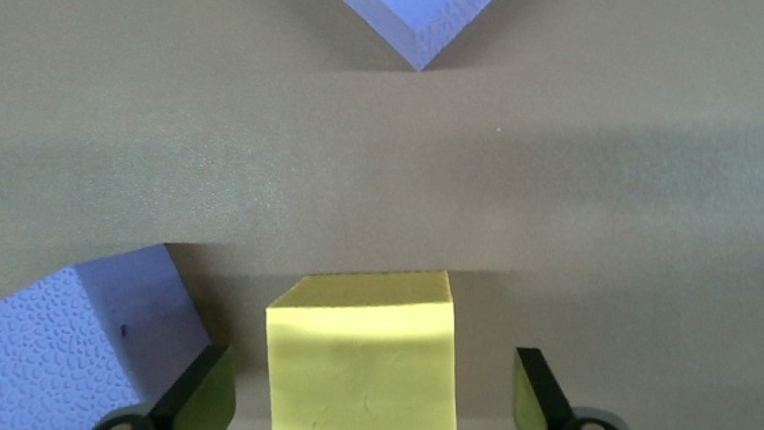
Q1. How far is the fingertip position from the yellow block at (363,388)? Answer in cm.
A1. About 0.4 centimeters

